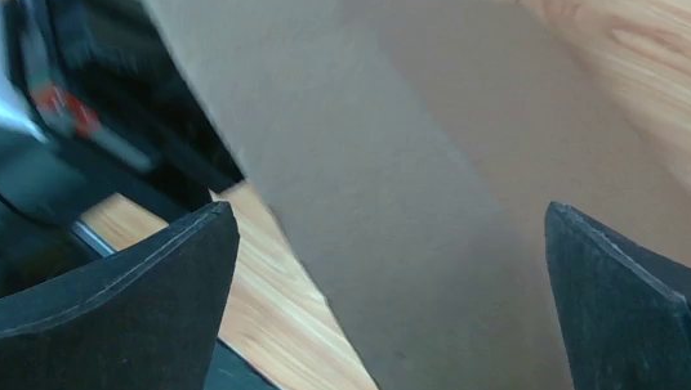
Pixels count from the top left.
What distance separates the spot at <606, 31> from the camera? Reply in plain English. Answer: The spot at <606, 31> sits 35.3 cm from the camera.
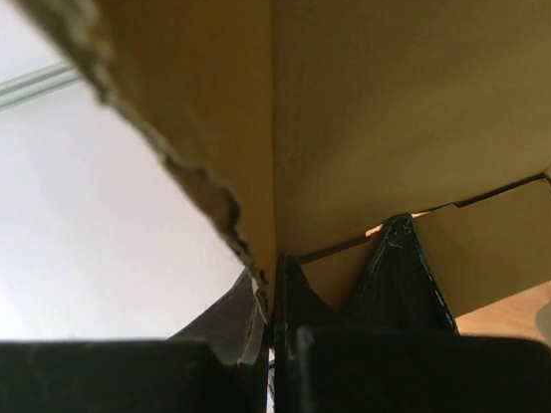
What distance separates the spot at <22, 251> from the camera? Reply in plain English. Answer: The spot at <22, 251> sits 69.7 cm from the camera.
